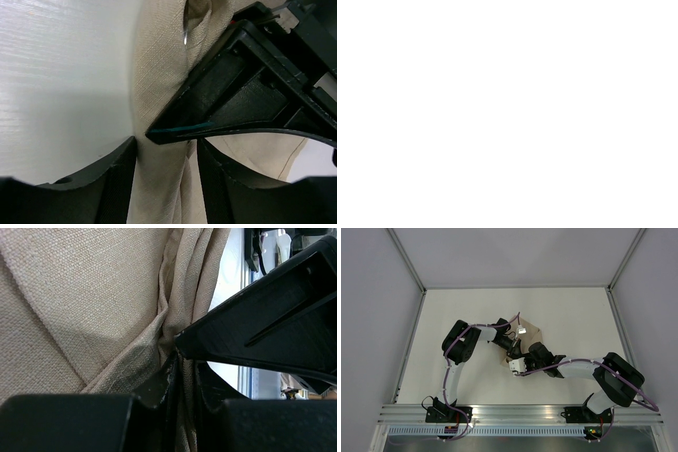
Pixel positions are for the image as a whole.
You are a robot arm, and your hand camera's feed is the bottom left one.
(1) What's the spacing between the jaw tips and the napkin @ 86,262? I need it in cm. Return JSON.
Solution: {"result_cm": 8.1}
